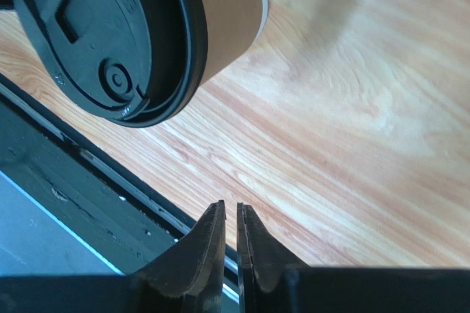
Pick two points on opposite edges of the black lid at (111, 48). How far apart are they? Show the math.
Real span ≈ 7.7 cm
Endpoints: (36, 48), (207, 48)
Span in pixels = 207 - 36 = 171 px
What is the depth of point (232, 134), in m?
0.26
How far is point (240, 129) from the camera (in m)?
0.25
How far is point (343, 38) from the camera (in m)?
0.19
